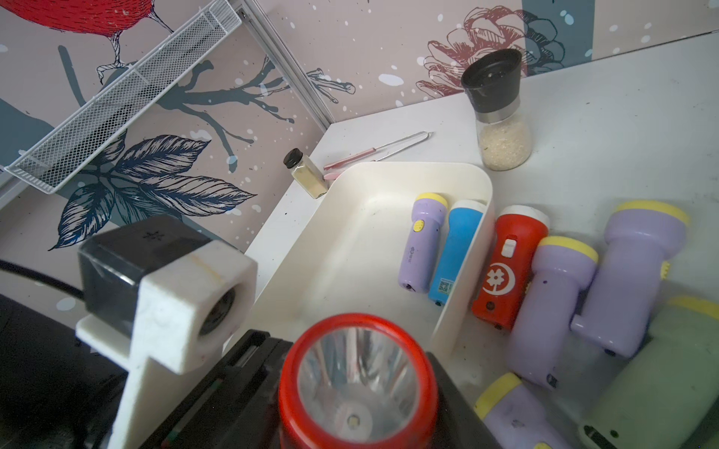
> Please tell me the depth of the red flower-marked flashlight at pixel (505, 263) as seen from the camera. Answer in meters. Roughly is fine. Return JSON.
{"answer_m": 0.25}
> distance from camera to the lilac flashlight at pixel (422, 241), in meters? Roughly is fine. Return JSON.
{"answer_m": 0.31}
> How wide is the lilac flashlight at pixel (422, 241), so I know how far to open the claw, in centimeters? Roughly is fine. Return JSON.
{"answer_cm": 4}
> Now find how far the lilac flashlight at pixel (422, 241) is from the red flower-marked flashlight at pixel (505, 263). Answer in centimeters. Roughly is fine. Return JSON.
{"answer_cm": 9}
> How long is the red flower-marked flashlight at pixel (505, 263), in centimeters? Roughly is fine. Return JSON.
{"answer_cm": 12}
